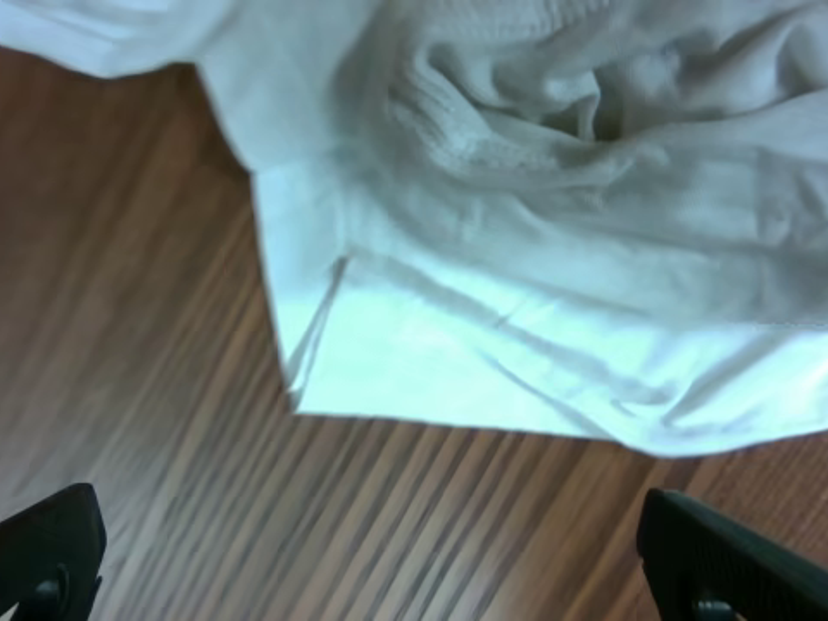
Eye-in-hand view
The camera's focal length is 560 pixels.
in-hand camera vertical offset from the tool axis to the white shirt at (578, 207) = 4 cm up
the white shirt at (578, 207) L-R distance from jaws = 4 cm right
